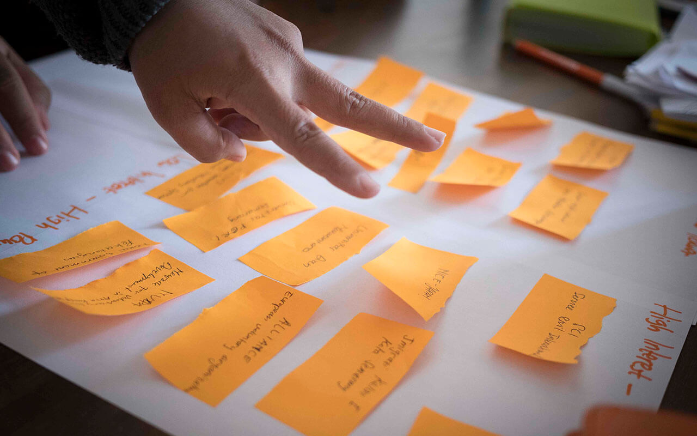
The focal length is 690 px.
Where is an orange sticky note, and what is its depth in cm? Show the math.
Pixel: (134, 286)
Edge pixels: (34, 289), (208, 276)
Apparent size = √((208 − 34)² + (289 − 276)²) = 174 px
Actual size ≈ 8.8 cm
Distance = focal length × actual size ÷ apparent size = 690 × 8.8 ÷ 174 = 34.9 cm
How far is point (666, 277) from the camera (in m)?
0.382
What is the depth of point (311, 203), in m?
0.426
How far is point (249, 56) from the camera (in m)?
0.334
